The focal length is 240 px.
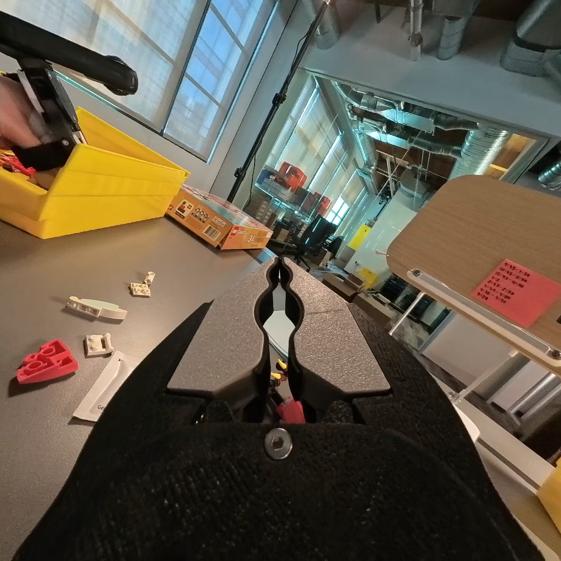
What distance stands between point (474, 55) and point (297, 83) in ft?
6.56

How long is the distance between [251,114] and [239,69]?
0.49 m

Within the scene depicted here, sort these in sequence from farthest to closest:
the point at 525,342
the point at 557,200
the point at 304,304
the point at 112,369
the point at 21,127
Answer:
1. the point at 557,200
2. the point at 525,342
3. the point at 21,127
4. the point at 112,369
5. the point at 304,304

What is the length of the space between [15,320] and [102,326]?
0.05 metres

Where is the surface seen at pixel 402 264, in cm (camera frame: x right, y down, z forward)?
(22.5, -3.0, 43.6)

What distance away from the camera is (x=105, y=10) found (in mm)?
1933

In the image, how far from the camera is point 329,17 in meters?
2.57

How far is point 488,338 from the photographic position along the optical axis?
3.20 metres

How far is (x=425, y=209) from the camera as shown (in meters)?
0.45

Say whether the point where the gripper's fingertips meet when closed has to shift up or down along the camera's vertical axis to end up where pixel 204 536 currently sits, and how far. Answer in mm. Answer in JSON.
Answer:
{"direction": "down", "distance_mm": 56}

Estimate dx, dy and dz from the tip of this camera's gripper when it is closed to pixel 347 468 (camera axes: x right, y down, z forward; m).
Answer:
(0.014, 0.051, -0.107)

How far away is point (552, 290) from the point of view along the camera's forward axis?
33.6cm

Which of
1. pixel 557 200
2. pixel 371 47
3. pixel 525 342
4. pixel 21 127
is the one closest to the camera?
pixel 21 127

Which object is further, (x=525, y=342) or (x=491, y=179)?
(x=491, y=179)

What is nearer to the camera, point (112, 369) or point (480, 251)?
point (112, 369)

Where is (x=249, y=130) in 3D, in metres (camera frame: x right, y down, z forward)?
(-0.429, -2.108, 3.306)

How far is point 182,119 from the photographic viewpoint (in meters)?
2.86

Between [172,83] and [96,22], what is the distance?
28.27 inches

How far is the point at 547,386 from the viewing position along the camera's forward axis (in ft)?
10.55

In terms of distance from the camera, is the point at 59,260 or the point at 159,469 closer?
the point at 159,469

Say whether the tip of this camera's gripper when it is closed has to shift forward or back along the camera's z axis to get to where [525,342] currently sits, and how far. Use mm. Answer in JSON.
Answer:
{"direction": "forward", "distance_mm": 164}

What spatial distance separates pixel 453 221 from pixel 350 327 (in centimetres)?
45.9

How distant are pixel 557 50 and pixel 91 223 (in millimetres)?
3208

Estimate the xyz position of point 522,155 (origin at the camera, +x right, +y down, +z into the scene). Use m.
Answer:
(2.662, -1.378, 2.585)

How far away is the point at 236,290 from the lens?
0.10 meters

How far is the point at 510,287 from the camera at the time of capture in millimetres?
357

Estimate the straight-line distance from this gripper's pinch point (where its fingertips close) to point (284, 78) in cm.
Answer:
389.7
